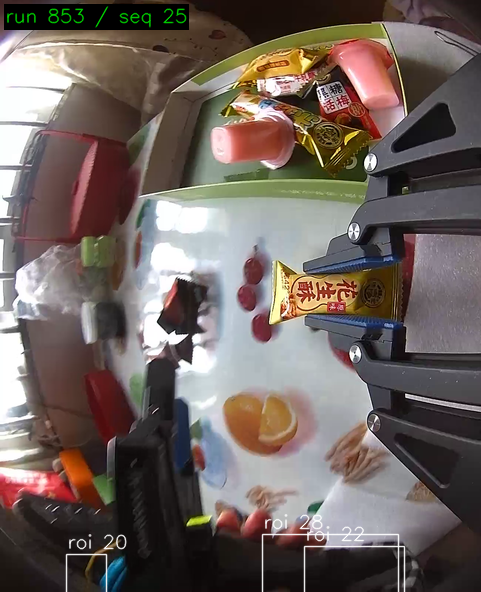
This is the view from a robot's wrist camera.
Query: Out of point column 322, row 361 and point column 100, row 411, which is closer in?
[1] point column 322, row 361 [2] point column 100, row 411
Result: 1
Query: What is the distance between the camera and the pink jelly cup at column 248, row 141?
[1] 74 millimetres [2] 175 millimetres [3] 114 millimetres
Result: 3
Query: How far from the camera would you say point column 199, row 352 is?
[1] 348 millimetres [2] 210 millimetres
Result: 2
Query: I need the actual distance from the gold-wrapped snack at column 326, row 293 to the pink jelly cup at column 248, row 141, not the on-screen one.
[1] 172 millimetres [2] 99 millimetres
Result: 2
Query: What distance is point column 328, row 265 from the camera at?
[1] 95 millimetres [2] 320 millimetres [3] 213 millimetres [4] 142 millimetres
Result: 1
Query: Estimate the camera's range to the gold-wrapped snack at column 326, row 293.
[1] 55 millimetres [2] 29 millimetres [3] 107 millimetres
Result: 3
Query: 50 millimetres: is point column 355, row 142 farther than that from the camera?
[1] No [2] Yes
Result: 2
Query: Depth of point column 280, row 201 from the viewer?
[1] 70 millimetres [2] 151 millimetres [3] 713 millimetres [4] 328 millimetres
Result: 2
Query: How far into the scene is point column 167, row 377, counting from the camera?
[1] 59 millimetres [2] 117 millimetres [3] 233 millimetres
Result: 2
